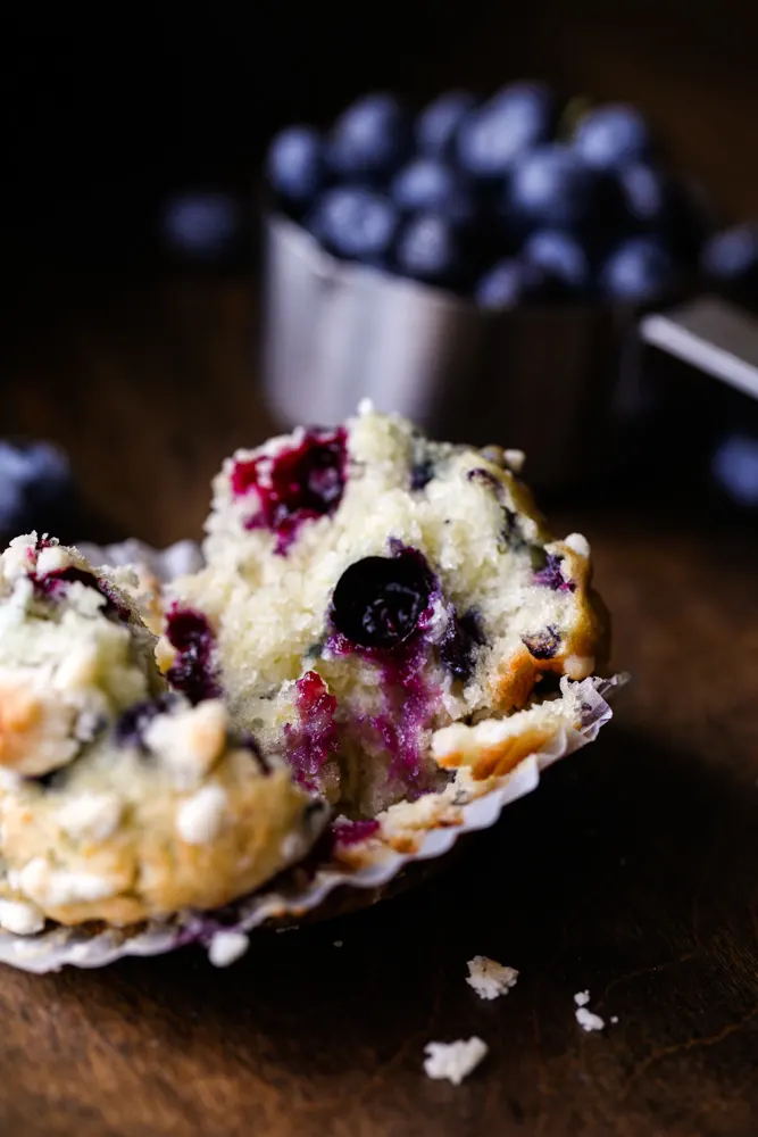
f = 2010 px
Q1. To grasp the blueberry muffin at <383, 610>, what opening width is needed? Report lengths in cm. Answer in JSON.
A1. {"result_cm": 5.8}

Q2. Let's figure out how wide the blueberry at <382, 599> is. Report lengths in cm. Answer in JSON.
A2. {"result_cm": 1.5}

